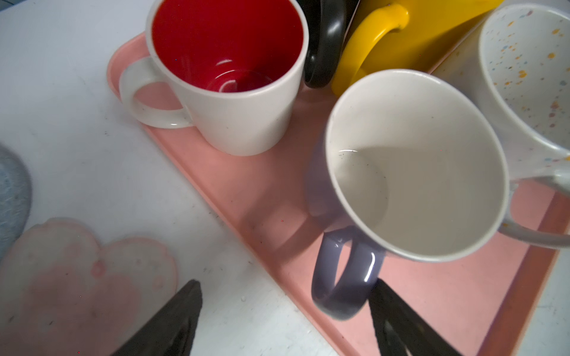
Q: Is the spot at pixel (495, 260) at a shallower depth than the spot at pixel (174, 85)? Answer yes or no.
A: no
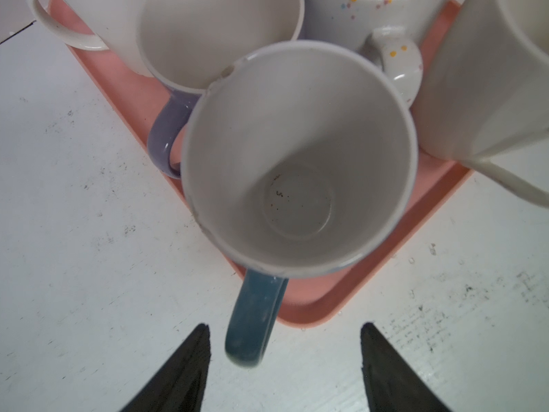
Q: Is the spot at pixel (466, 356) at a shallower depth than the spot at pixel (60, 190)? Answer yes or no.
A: yes
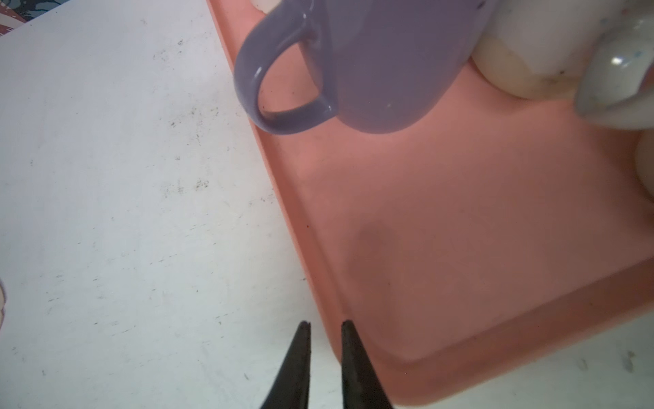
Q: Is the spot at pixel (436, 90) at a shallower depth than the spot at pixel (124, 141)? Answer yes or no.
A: yes
